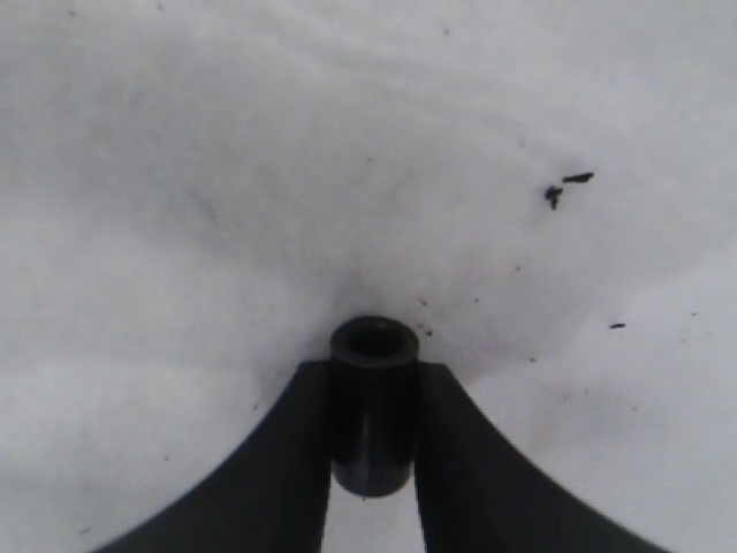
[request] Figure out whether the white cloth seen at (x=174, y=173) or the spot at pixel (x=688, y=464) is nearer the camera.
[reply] The white cloth seen at (x=174, y=173)
